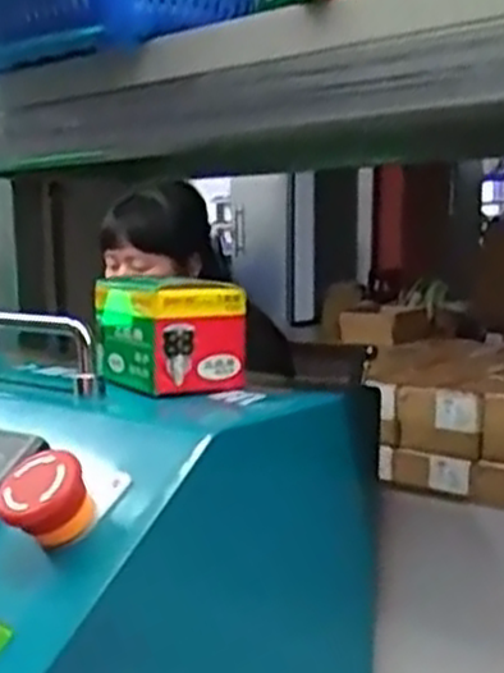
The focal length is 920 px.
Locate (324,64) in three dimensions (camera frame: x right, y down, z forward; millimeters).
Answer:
(27, -107, 393)

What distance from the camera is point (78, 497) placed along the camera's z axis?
1.170 ft

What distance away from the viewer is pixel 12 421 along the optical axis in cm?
44.7

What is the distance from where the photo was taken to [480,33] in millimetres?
349

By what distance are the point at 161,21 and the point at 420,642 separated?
343 millimetres

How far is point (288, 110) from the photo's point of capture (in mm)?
412

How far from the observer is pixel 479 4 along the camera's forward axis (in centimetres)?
35.5

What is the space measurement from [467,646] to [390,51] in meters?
0.293

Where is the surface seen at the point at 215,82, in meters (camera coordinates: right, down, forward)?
(-0.018, -0.113, 0.437)

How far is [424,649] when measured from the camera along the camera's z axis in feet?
1.611

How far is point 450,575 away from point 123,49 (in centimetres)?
31.1

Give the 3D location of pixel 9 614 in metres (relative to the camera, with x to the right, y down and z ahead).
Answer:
(-0.096, 0.110, 0.347)

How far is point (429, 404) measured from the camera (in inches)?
87.04

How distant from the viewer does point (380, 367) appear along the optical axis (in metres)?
2.412

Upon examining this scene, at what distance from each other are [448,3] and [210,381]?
0.649 feet

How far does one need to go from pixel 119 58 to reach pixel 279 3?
0.094 meters

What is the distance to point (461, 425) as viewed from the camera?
214.8 cm

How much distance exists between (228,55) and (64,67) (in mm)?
109
